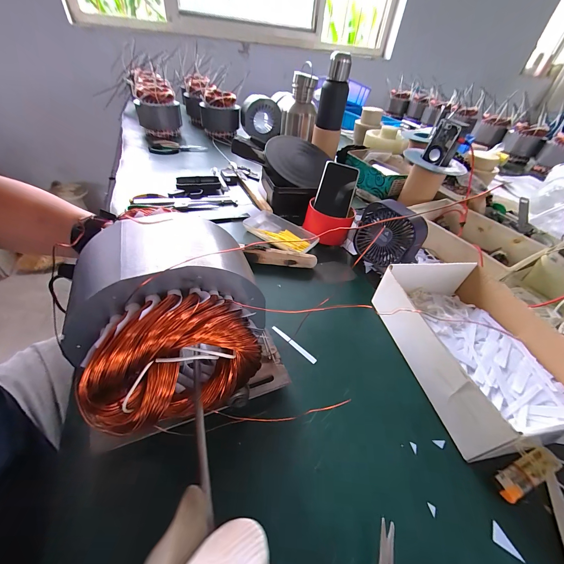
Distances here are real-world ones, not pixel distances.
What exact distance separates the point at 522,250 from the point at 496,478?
0.513m

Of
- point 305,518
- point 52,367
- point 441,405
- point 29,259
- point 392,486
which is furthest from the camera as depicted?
point 29,259

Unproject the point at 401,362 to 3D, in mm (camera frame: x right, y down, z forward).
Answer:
(169, 113, 367)

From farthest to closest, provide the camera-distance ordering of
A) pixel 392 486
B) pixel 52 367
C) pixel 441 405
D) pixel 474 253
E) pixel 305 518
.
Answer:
pixel 474 253, pixel 52 367, pixel 441 405, pixel 392 486, pixel 305 518

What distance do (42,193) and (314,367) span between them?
434 millimetres

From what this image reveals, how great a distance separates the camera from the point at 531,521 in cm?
24.9

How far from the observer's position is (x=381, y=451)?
0.283 m

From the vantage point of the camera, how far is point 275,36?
1698 millimetres

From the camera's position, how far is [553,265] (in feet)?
1.566

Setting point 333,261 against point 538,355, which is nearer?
point 538,355

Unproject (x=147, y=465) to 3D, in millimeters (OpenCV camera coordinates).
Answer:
(-142, 194, 274)

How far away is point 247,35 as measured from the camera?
4.935ft

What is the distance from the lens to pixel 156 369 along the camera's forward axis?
7.27 inches

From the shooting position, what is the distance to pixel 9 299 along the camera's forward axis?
1.289m

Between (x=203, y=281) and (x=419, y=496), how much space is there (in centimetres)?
29.2

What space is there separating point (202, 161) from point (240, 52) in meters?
1.348

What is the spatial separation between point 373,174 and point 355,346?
573 mm

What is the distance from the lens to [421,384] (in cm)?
34.0

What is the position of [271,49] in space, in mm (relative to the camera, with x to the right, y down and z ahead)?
(-69, -1531, 1703)

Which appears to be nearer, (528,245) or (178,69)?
(528,245)

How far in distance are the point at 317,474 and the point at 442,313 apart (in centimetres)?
28.8

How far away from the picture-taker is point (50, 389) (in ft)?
1.338

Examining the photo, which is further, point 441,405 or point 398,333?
point 398,333
